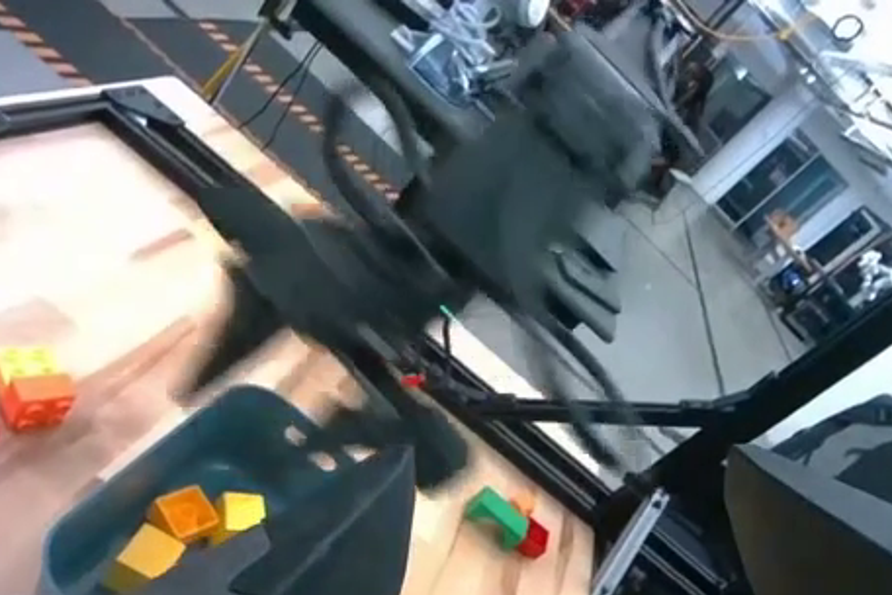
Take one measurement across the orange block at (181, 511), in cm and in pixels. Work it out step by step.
True span ≈ 3.7 cm
Edges: (173, 491), (192, 540)
Span in the image = sqrt((192 - 173)^2 + (540 - 491)^2) = 53 px
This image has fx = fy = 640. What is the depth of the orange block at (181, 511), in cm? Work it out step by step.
Distance from the camera = focal length * true span / span in the image = 640 * 3.7 / 53 = 44.7 cm
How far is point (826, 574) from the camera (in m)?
0.077
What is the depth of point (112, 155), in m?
0.636
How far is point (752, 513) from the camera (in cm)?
9.6
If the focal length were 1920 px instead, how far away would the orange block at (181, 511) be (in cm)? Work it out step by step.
Distance from the camera = focal length * true span / span in the image = 1920 * 3.7 / 53 = 134.0 cm
